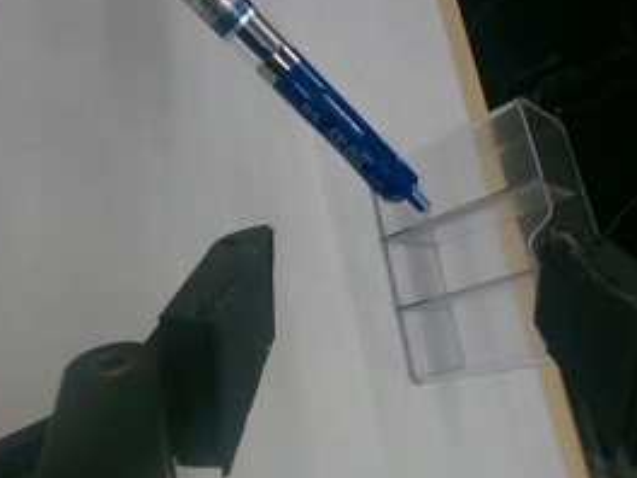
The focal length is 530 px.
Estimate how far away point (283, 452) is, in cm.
21.3
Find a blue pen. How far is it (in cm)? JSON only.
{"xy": [215, 1], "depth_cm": 12.4}
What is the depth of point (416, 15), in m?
0.447
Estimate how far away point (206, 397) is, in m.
0.070
